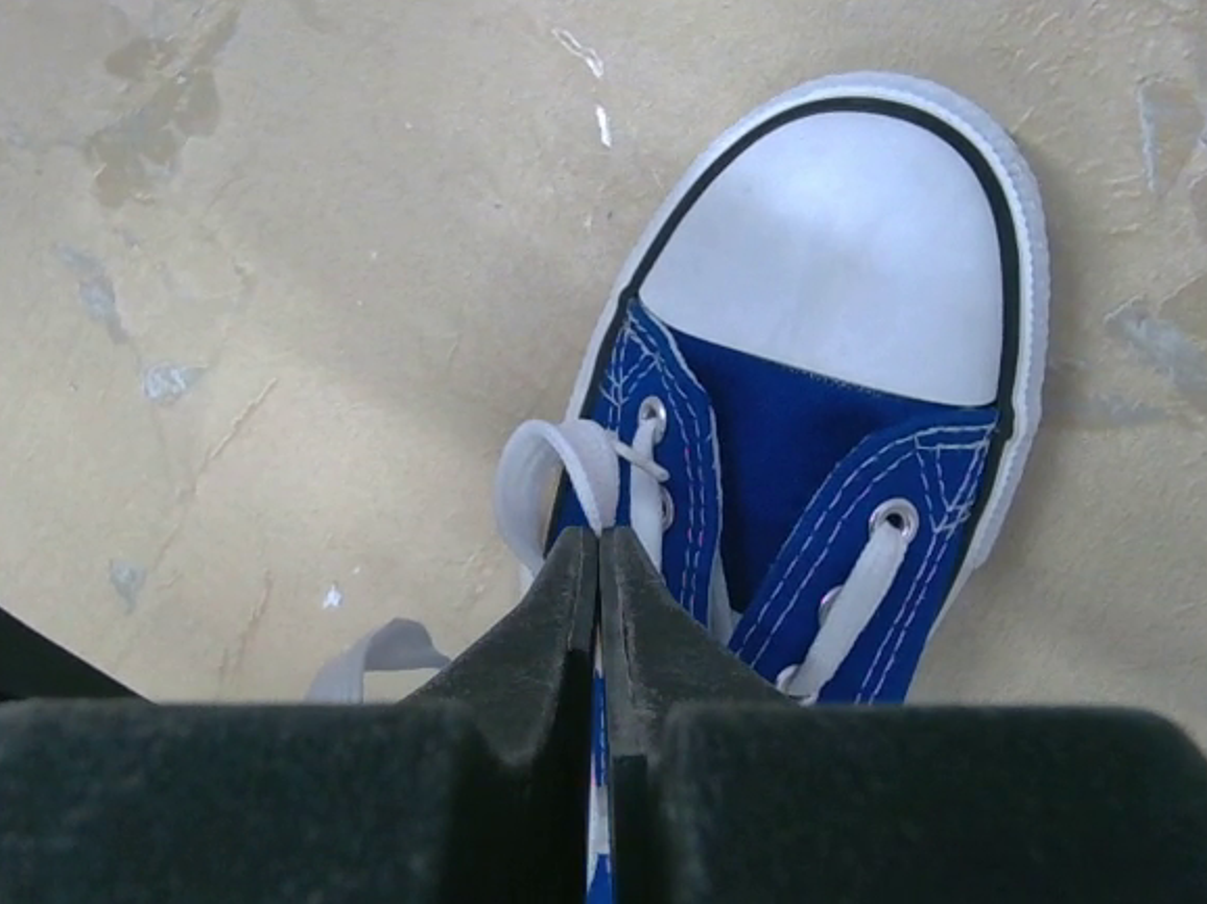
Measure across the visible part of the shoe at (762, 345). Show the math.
Physical span: about 8.5 cm
Endpoints: (625, 265), (1011, 491)
Span in the image = sqrt((1011 - 625)^2 + (491 - 265)^2) = 447 px
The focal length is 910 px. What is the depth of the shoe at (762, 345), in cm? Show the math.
Depth = focal length * physical span / span in the image = 910 * 8.5 / 447 = 17.3 cm
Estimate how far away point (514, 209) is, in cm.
22.6
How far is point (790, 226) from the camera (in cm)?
16.1
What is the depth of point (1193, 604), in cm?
17.8
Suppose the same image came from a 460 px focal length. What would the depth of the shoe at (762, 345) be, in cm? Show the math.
Depth = focal length * physical span / span in the image = 460 * 8.5 / 447 = 8.7 cm
